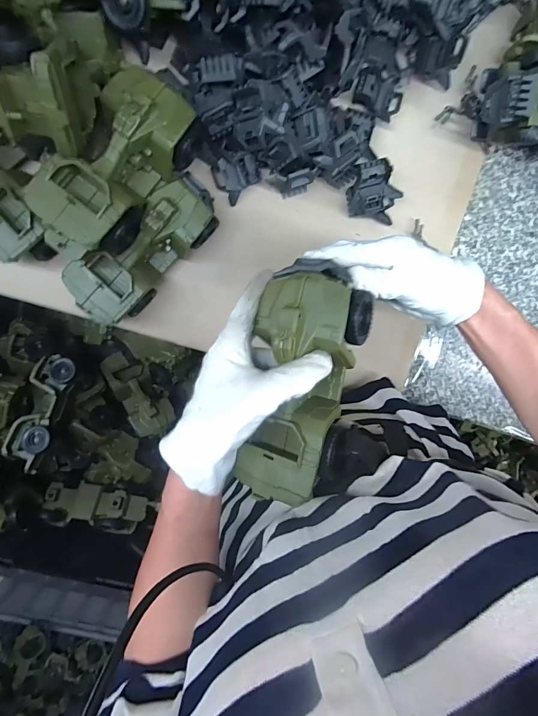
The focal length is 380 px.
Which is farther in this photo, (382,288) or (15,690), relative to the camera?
(15,690)

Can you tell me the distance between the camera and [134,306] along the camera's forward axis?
0.42m

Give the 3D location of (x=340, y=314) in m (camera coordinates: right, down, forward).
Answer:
(0.051, -0.031, 0.272)

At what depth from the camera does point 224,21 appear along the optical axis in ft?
1.22

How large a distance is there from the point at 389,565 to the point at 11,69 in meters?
0.45

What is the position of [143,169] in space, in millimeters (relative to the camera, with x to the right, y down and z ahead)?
(-129, -194, 387)

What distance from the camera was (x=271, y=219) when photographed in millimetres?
474

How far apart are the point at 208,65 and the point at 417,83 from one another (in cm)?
24.8

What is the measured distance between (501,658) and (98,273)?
0.45 meters

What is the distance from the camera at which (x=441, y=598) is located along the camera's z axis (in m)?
0.18

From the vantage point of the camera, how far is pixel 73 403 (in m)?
0.68

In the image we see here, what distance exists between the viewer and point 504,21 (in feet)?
1.48

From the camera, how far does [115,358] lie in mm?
726

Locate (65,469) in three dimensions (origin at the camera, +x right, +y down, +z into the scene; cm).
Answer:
(-37.9, 20.7, 70.0)

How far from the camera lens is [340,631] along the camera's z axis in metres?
0.19

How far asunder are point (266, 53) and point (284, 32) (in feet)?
0.08

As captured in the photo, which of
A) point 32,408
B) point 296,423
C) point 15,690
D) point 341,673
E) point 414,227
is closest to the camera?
point 341,673

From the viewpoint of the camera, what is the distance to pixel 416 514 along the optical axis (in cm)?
23.8

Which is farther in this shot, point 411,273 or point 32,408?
point 32,408

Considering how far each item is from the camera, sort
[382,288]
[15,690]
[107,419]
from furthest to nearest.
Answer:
[15,690] > [107,419] > [382,288]

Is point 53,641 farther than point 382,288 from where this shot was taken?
Yes

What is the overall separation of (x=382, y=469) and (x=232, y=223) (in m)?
0.34

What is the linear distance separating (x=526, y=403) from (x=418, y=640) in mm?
243
